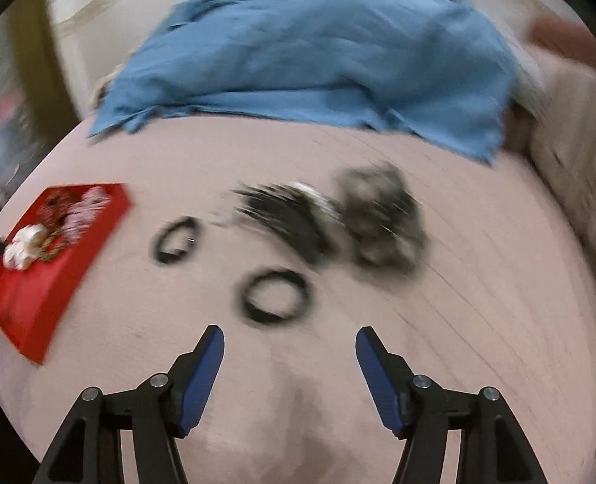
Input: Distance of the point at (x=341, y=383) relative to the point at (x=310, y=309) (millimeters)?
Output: 64
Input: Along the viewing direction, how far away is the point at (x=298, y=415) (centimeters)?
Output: 14.1
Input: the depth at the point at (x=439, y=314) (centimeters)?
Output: 18.9
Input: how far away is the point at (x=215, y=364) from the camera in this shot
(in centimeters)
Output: 9.6
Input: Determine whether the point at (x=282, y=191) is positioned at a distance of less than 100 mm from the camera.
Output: no
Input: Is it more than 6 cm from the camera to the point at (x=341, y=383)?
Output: yes
